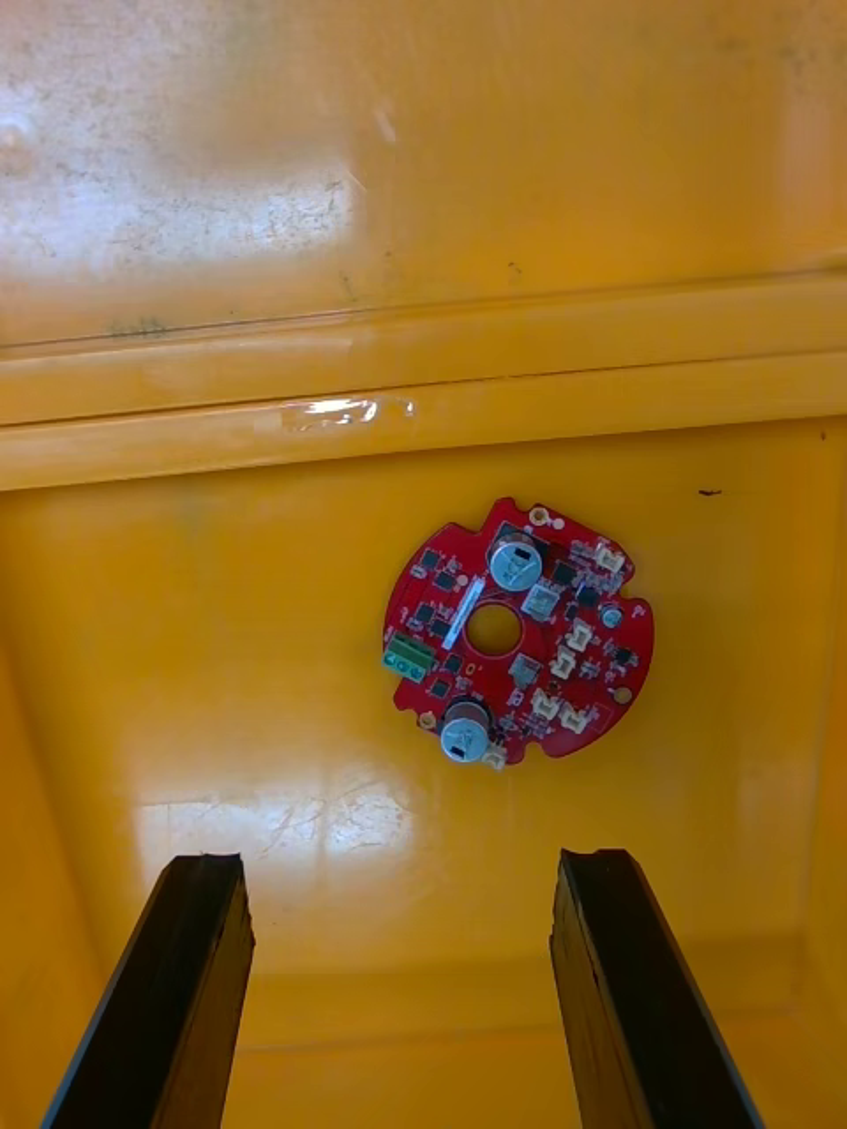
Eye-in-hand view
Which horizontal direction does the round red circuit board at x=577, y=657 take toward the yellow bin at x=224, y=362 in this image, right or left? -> left
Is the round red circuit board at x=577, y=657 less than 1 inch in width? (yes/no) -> No.
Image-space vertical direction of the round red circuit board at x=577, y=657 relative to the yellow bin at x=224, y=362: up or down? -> down
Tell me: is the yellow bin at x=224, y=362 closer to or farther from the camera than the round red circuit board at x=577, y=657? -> closer
